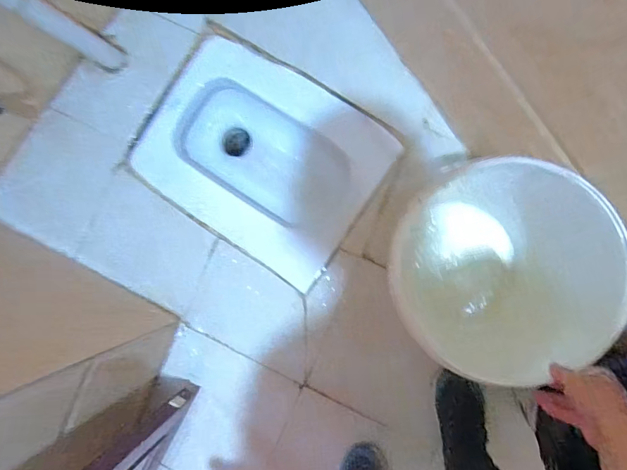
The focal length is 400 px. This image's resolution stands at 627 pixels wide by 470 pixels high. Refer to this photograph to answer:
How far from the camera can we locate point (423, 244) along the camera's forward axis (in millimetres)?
826

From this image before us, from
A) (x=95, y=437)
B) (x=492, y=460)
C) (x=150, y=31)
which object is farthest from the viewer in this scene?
(x=150, y=31)

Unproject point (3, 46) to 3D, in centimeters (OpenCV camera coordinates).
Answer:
(-57.1, -34.8, 74.4)

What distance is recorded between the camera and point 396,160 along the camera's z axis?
828 millimetres

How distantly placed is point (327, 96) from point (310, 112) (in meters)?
0.049

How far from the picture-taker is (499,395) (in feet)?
2.484

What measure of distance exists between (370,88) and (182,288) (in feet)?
1.933

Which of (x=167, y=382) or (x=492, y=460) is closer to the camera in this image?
(x=492, y=460)

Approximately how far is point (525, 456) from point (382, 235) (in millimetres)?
455

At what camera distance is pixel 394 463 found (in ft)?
2.712

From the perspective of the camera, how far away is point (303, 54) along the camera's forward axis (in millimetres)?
858

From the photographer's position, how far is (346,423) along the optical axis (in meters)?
0.842

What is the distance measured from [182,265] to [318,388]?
394mm

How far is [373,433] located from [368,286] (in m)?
0.306

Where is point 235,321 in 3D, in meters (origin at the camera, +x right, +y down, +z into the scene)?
(-0.167, 0.187, 0.870)

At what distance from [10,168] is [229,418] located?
72.9cm

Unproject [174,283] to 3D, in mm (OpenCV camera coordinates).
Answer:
(-305, 106, 886)

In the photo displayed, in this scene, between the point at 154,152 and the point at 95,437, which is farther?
the point at 154,152

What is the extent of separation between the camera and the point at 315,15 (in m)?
0.838

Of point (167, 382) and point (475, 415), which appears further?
point (167, 382)

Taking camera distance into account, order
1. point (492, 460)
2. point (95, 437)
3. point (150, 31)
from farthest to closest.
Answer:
point (150, 31) → point (95, 437) → point (492, 460)

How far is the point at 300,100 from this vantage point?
0.876 meters

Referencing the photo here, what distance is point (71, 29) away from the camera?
2.529 ft
